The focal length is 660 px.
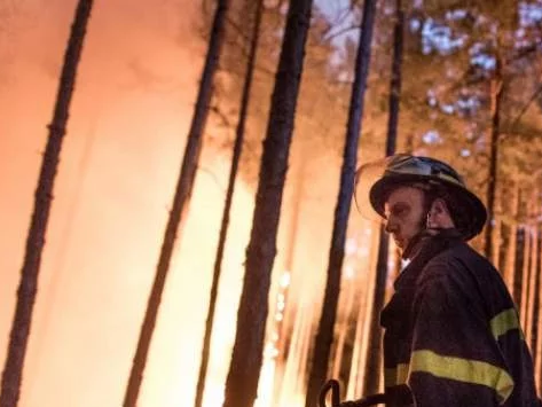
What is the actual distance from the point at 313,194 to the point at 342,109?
6038 mm

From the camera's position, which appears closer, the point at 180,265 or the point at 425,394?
the point at 425,394

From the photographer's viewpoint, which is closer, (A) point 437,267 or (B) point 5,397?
(A) point 437,267

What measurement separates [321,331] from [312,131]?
895cm

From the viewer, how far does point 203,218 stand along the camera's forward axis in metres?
22.8

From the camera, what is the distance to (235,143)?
44.5 feet

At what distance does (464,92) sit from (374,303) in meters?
6.38

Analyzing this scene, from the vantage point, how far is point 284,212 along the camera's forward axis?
22.8 metres

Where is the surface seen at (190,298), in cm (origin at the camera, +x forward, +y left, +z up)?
(2266, 273, -324)

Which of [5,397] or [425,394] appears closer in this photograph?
[425,394]

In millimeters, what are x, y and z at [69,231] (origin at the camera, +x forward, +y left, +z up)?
(22738, 6818, -932)

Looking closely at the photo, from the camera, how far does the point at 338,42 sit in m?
19.6

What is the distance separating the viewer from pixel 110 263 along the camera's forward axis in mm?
22347

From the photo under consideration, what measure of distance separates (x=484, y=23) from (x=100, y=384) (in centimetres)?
1657

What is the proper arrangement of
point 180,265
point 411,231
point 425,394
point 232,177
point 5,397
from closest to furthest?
point 425,394, point 411,231, point 5,397, point 232,177, point 180,265

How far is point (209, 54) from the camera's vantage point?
11550 millimetres

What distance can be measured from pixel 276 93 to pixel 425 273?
4.33m

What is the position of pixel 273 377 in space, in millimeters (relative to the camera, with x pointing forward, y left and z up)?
(26282, -96, -6932)

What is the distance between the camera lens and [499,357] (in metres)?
2.00

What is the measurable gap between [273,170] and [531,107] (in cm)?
1350

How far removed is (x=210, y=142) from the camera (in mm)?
16777

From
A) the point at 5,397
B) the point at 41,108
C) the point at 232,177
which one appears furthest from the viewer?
the point at 41,108

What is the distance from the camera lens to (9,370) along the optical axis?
28.2 ft
